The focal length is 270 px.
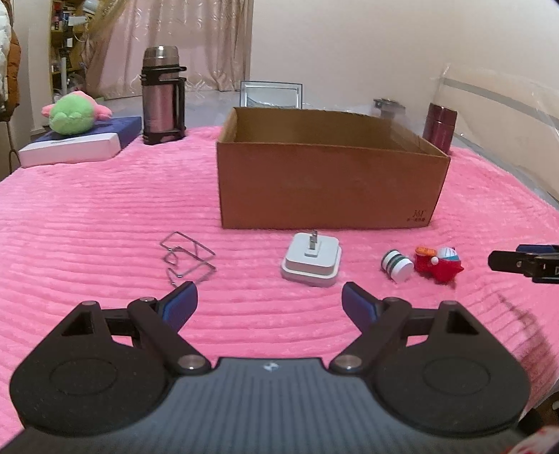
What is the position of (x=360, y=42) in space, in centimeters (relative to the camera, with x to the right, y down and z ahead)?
(46.8, -103.5, 119.2)

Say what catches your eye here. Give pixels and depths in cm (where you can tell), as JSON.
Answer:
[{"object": "steel flask", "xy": [163, 96], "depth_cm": 60.9}, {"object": "pink blanket", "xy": [98, 216], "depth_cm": 35.9}, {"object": "white plug adapter", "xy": [311, 260], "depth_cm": 28.4}, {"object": "wire stand", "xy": [188, 253]}, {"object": "green plush", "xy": [75, 114], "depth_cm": 52.4}, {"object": "open brown cardboard box", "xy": [327, 187], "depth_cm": 33.7}]

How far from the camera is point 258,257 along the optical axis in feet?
1.062

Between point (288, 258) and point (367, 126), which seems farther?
point (367, 126)

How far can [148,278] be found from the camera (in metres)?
0.273

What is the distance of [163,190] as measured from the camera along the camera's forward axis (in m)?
0.446

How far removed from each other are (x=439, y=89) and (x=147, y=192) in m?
1.820

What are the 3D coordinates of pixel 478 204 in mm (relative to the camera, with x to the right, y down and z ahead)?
(472, -50, 501)

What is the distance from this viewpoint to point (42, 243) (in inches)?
11.17

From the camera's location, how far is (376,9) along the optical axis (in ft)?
3.528

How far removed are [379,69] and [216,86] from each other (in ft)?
4.065

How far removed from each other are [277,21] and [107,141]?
1.099 metres

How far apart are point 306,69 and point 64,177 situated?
4.140ft

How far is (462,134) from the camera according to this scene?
1.232m

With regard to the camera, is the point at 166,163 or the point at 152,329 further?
the point at 166,163

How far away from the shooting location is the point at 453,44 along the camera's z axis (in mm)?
1185

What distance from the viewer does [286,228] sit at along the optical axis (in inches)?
14.74

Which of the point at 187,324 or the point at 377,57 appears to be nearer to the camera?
the point at 187,324
